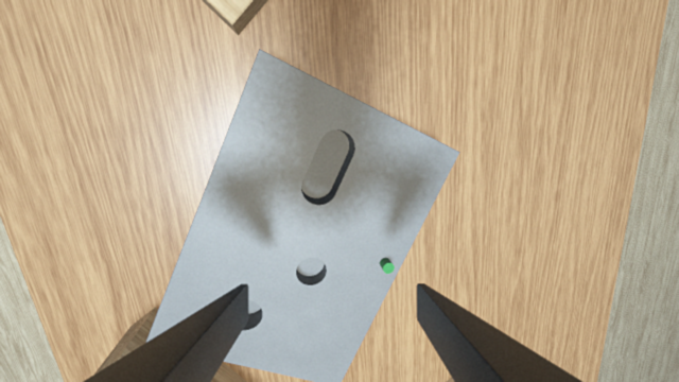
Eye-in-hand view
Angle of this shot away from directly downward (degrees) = 17
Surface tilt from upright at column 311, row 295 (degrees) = 90
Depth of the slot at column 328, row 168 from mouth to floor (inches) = 0.8
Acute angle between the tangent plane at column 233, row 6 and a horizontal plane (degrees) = 0
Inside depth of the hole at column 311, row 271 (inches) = 0.5
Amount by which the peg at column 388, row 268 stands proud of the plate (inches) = 0.3
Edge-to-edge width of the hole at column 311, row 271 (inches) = 0.9
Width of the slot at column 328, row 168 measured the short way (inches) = 1.0
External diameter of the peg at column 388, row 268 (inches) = 0.3
